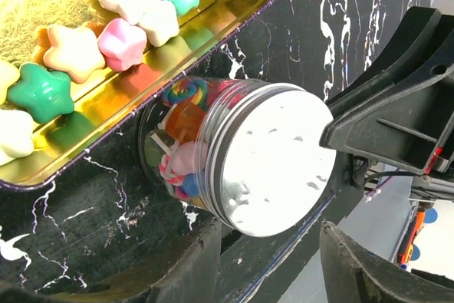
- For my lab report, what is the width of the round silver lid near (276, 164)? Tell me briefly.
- The round silver lid near (276, 164) is approximately 8.0cm in width.
